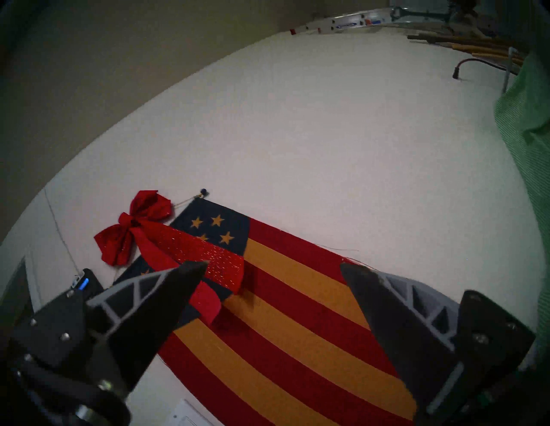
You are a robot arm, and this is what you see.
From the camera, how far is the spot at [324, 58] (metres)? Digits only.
1.256
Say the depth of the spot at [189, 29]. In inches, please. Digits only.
61.9
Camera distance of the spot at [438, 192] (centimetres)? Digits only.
44.9
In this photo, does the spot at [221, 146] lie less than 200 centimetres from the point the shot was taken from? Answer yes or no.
Yes
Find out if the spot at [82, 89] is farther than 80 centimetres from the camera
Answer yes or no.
Yes
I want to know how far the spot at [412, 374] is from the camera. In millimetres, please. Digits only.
58
